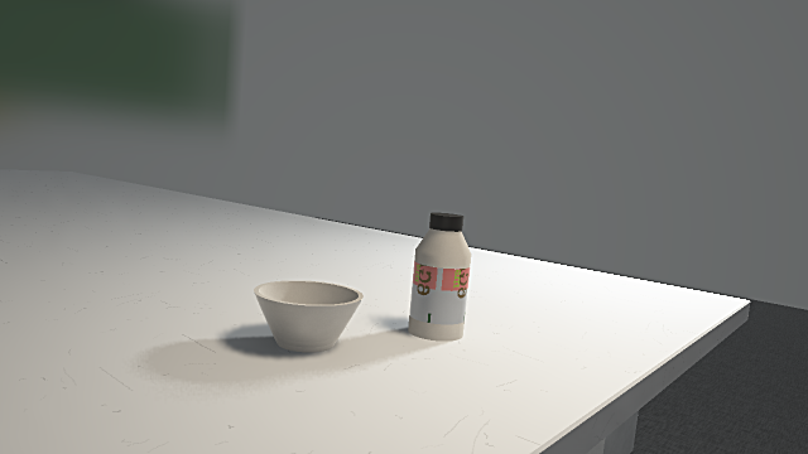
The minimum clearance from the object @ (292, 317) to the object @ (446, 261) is 2.3 in.
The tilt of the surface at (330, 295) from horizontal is 65°.
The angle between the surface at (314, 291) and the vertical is 25°.
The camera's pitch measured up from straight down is 83°.
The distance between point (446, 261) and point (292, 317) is 5.7 in.
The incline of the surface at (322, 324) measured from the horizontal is 64°.
